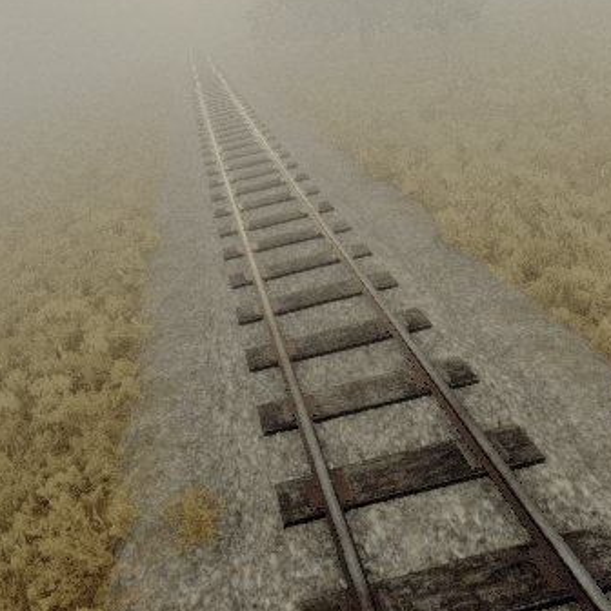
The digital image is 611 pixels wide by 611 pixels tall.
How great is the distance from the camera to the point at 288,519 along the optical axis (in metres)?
5.80

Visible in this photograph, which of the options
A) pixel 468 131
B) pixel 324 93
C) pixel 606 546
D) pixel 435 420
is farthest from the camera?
pixel 324 93

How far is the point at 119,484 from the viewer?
7.18 meters

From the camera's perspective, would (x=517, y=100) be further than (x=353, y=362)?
Yes

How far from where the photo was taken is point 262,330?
28.7ft

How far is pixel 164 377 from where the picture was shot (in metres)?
8.40

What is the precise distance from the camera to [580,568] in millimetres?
4912

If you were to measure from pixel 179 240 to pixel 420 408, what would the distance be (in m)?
7.56

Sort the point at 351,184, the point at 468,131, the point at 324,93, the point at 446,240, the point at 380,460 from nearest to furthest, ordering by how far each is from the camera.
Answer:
the point at 380,460 → the point at 446,240 → the point at 351,184 → the point at 468,131 → the point at 324,93

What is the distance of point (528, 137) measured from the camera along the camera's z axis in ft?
50.8

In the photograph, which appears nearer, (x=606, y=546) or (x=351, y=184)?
(x=606, y=546)

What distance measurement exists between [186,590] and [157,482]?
4.66 ft

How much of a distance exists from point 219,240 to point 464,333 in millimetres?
5736

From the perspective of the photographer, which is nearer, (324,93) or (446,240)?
(446,240)

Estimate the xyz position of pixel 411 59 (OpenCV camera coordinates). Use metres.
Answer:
(5.17, -12.11, 27.82)

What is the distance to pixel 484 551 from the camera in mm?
5374

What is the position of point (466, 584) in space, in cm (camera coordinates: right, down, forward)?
(118, 207, 510)

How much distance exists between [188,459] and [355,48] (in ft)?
113

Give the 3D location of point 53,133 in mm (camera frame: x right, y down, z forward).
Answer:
(-14222, -9634, 30214)

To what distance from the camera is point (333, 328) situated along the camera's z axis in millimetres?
8508

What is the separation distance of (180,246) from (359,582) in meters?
8.76
